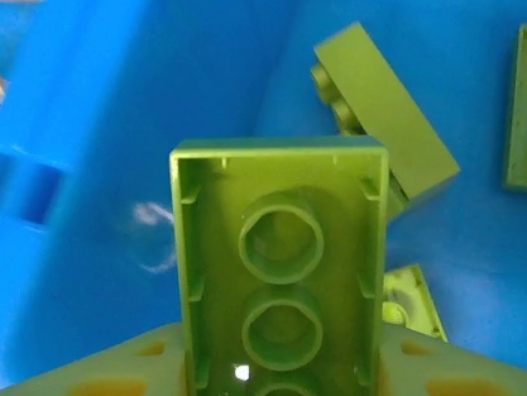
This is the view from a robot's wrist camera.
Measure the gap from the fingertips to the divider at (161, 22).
7.4 centimeters.

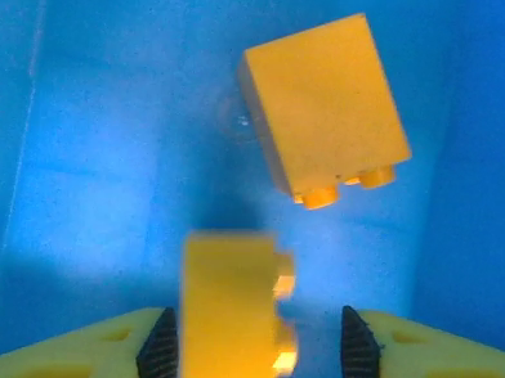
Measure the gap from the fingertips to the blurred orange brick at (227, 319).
1.9 centimeters.

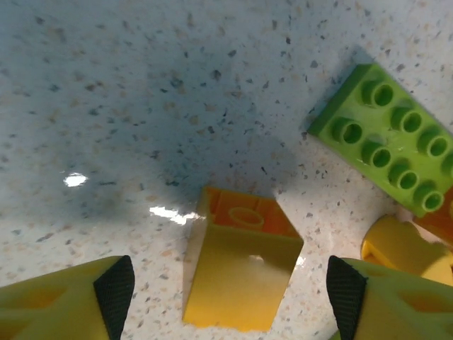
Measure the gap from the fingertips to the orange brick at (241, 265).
0.9 centimeters.

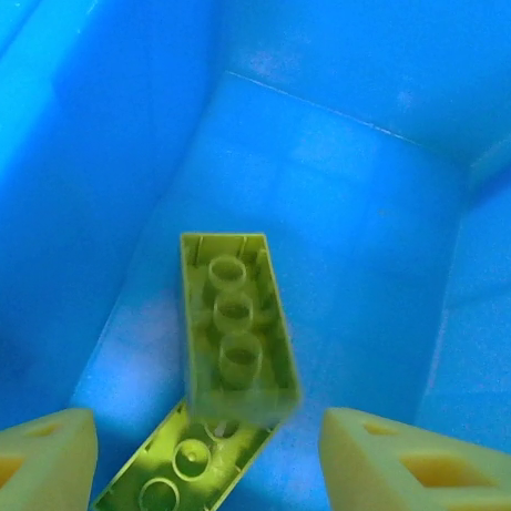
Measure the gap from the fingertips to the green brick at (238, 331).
4.3 centimeters.

